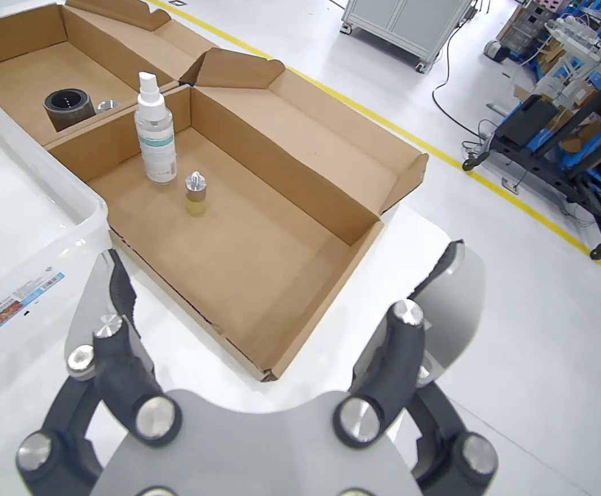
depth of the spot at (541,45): 340 cm.
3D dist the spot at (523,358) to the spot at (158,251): 146 cm.
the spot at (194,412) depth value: 6 cm.
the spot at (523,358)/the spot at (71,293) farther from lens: The spot at (523,358).
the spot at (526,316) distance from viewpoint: 129 cm.
